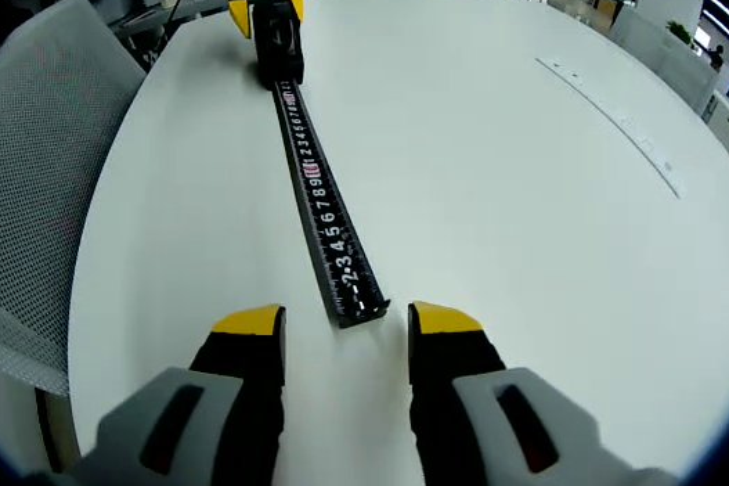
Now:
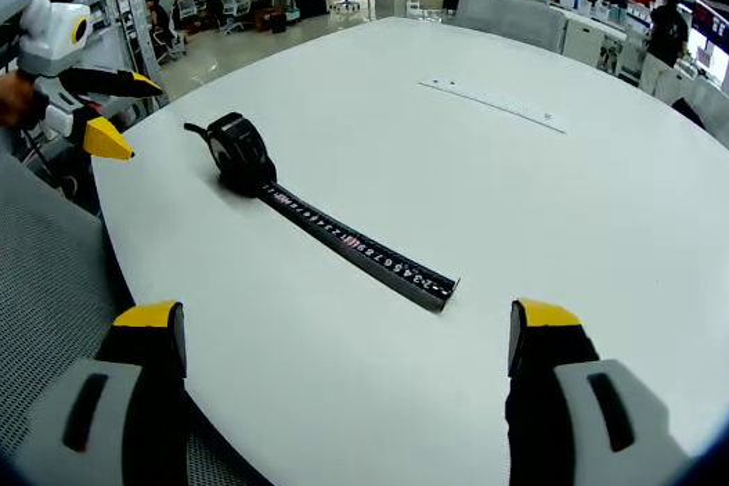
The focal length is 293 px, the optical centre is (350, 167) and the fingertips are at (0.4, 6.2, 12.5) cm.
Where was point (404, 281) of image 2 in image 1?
[323, 256]
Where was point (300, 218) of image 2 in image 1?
[287, 121]
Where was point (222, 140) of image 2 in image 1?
[255, 15]
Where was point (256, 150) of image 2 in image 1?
[280, 35]
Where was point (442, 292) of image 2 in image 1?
[359, 305]
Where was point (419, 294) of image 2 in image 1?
[328, 283]
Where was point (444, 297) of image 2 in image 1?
[359, 315]
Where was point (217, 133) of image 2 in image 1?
[259, 8]
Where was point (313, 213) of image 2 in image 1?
[303, 123]
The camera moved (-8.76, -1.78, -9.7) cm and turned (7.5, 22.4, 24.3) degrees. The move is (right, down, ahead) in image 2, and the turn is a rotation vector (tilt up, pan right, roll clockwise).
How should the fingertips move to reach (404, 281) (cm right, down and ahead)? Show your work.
Same point in image 1: (323, 256)
Lens distortion: small
With the camera's turn undone = (323, 256) rotated by (-7.5, -22.4, -24.3) degrees = (252, 340)
Disparity in x = 252 - 404 = -152 px
Pixels from centre = 252 - 350 = -98 px
Depth = (focal length * move right - pixels from centre * move ahead) / disparity = (293 * (-8.76) - (-98) * (-9.7)) / (-152) = (-2566.68 - 950.6) / (-152) = -3517.28 / (-152) = 23.1 cm
Right of the camera ~ 4.6 cm
Down from the camera ~ 9.7 cm
Offset = (right, down, depth) - fingertips = (4.6, 9.7, 23.1) - (0.4, 6.2, 12.5) = (4.2, 3.5, 10.6) cm
Between the fingers? no
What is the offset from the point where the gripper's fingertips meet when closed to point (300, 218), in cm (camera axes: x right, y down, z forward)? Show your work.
Same point in image 1: (287, 121)
Lens distortion: small
With the camera's turn undone = (287, 121) rotated by (-7.5, -22.4, -24.3) degrees = (145, 217)
Disparity in x = 145 - 300 = -155 px
Pixels from centre = 145 - 350 = -205 px
Depth = (focal length * move right - pixels from centre * move ahead) / disparity = (293 * (-8.76) - (-205) * (-9.7)) / (-155) = (-2566.68 - 1988.5) / (-155) = -4555.18 / (-155) = 29.4 cm
Right of the camera = (x - centre x) * depth / focal length = (300 - 350) * 29.4 / 293 = -5.0 cm
Down from the camera = (y - centre y) * depth / focal length = (218 - 167) * 29.4 / 293 = 5.1 cm
Offset = (right, down, depth) - fingertips = (-5.0, 5.1, 29.4) - (0.4, 6.2, 12.5) = (-5.4, -1.1, 16.9) cm
Between the fingers? no
